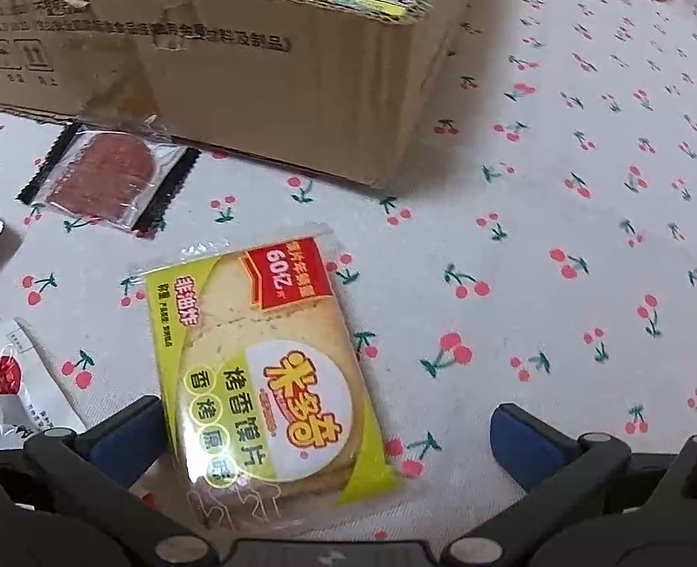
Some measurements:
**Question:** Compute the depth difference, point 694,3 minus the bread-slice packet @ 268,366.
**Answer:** 6.1 inches

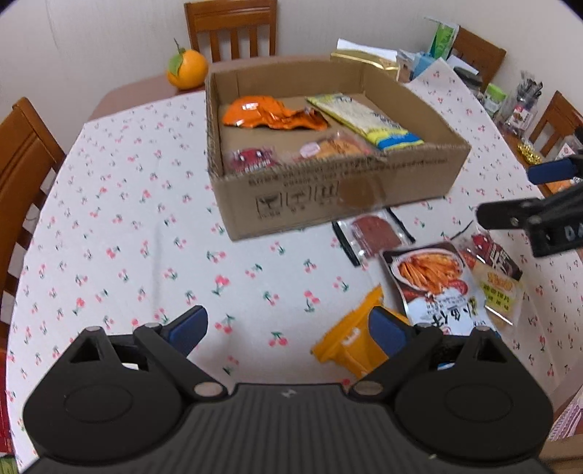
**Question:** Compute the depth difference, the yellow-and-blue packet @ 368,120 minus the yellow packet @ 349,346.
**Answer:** 5.5 inches

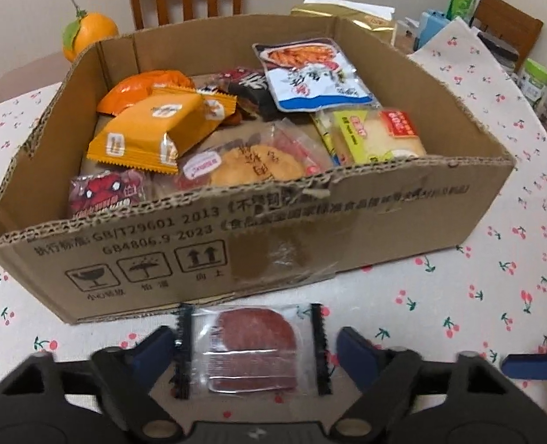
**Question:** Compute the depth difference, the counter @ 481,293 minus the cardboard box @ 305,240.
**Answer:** 1.4 inches

